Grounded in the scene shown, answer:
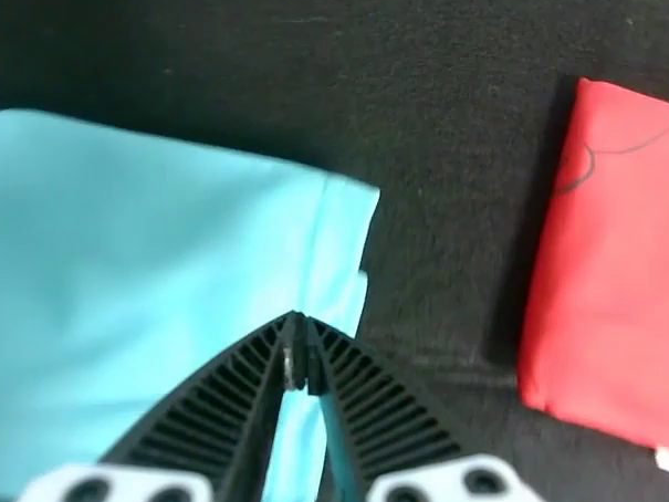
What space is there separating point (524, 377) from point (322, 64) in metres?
0.168

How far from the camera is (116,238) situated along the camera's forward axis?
0.217 meters

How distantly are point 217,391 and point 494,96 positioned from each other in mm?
203

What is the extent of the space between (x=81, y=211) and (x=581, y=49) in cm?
24.9

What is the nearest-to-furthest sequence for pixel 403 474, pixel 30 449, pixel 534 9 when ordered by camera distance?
1. pixel 403 474
2. pixel 30 449
3. pixel 534 9

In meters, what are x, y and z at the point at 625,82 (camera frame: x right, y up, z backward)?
(0.143, 0.083, -0.251)

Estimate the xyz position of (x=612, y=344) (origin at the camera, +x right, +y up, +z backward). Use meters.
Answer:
(0.117, -0.039, -0.216)

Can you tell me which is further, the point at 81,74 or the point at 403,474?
the point at 81,74

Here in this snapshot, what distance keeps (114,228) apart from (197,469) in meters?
0.161

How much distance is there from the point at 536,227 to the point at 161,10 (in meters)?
0.204

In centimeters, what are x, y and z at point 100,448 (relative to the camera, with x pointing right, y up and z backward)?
(-9.6, -8.1, -20.5)

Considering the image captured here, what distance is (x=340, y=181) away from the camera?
9.05 inches

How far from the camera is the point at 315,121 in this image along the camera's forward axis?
0.236 metres

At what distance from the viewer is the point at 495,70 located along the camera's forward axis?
0.247 meters

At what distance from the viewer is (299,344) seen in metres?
0.124

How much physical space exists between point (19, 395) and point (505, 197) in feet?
0.752

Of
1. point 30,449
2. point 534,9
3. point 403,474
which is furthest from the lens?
point 534,9

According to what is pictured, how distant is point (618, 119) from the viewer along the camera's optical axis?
0.240 metres

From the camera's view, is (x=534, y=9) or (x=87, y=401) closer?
(x=87, y=401)

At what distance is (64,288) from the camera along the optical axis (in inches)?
8.36

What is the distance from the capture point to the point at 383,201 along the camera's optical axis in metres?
0.233

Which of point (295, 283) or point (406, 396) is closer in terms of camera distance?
point (406, 396)

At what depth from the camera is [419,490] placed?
75mm
